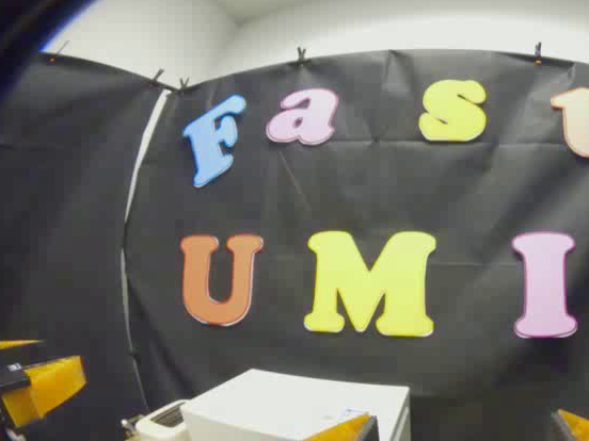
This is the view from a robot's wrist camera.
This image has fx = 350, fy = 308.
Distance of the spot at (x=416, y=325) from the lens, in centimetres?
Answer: 78.7
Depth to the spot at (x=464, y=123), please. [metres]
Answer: 0.865
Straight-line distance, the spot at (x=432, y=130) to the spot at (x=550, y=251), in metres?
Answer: 0.513
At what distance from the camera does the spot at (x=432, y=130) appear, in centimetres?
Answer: 89.7
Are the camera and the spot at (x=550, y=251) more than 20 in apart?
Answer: Yes
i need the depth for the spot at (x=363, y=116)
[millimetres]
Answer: 1005
